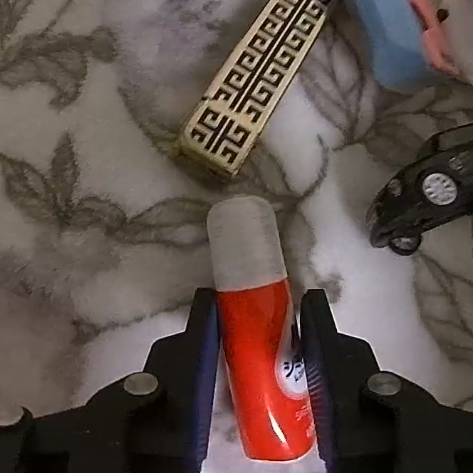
<question>If the wrist camera were aimed at the black toy car, which way should it pan to aim at the white cap located at <254, 271>, right or left?</question>
<answer>left</answer>
<question>Which side of the black toy car is the inner side, facing the white cap located at <254, 271>, in the image, right or left?</question>
<answer>left</answer>
<question>Picture a shutter sliding down over the image from the top. Which gets covered first: the black toy car or the white cap located at <254, 271>?</question>
<answer>the black toy car</answer>
<question>Suppose the photo fades out column by column, beginning on the right. Is the blue-pink case located at <390, 1> gone before the middle of the picture?</question>
<answer>yes</answer>
